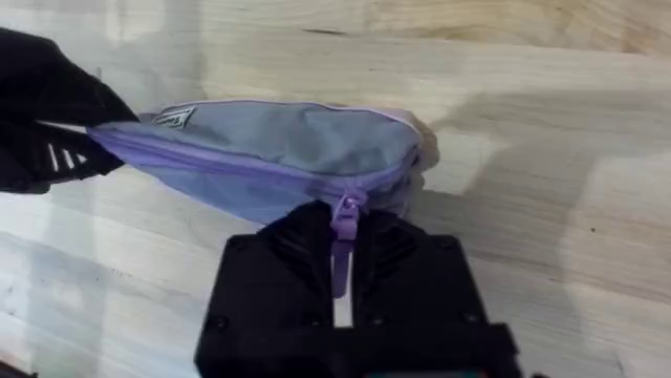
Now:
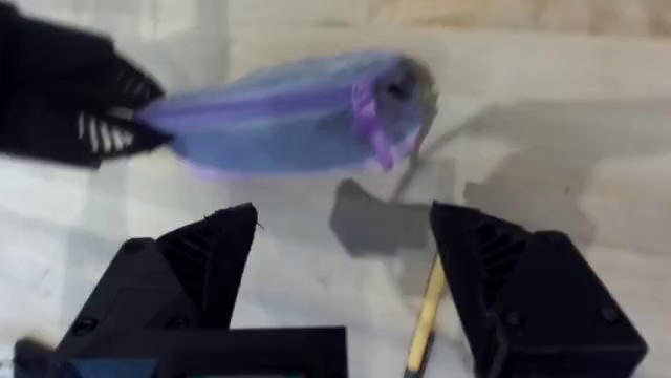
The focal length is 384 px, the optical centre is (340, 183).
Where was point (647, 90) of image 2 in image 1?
out of view
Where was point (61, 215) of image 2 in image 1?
[25, 230]
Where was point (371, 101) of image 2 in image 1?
moved
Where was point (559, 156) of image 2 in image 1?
[577, 190]
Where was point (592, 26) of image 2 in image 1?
[621, 44]
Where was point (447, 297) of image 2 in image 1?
hidden
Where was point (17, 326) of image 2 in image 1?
out of view
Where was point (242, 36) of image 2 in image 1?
[222, 40]
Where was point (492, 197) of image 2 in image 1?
[499, 233]
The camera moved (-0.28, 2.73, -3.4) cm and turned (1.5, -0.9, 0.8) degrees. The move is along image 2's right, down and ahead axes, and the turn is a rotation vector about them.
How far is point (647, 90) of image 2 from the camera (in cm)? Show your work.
Same point in image 1: out of view, so can't triangulate
Depth by eye: about 24.8 cm
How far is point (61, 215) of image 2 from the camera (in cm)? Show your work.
Same point in image 1: (25, 230)
Lens distortion: small
Without the rotation = (25, 230) rotated by (-1.5, 0.9, -0.8) degrees = (35, 244)
Parallax in y = 244 - 215 = 29 px
Pixels from centre = 244 - 183 = 61 px
Depth = (focal length * move down - pixels from centre * move ahead) / parallax = (384 * 2.73 - 61 * (-3.4)) / 29 = (1048.32 - (-207.4)) / 29 = 1255.72 / 29 = 43.3 cm
